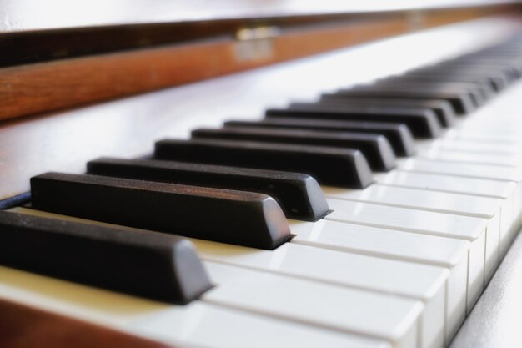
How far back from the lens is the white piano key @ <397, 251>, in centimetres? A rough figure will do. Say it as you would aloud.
twenty-eight centimetres
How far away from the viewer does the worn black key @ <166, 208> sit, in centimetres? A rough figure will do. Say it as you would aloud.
twenty-nine centimetres
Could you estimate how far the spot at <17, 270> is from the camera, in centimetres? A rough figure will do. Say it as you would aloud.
twenty-seven centimetres
